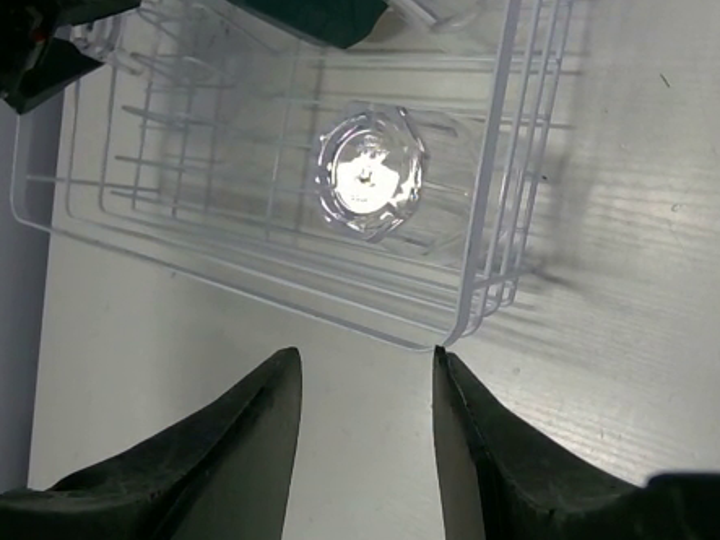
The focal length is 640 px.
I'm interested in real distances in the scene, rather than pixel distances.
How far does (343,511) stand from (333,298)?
0.150 metres

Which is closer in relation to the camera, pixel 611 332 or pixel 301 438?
pixel 611 332

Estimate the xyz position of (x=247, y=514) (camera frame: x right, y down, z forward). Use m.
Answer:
(-0.017, 0.037, 0.097)

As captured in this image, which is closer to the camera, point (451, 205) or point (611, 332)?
point (451, 205)

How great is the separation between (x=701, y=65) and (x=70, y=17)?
0.366 metres

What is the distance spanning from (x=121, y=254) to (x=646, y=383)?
1.577 feet

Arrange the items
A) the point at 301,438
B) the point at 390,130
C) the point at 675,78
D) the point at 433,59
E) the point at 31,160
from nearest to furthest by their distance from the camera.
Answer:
the point at 390,130
the point at 675,78
the point at 433,59
the point at 301,438
the point at 31,160

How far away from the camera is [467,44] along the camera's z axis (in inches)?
15.33

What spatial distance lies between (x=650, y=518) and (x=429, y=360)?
14.75 inches

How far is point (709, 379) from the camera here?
0.305m

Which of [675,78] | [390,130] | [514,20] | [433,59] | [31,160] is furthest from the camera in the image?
[31,160]

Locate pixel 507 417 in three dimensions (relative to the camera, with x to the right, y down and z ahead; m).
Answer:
(0.024, 0.024, 0.102)

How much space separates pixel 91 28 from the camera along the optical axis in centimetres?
47.8

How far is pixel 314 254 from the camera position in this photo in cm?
46.5

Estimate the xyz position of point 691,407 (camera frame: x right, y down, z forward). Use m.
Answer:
(0.165, 0.069, 0.309)

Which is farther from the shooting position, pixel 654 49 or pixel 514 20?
pixel 654 49

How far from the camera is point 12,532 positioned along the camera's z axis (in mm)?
44

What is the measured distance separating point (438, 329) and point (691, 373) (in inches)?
5.75

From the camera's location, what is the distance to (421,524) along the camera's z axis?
0.407 metres

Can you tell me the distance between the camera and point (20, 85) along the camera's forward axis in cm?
45.1

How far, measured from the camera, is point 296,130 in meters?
0.476

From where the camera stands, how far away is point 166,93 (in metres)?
0.573

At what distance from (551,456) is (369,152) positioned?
0.739ft
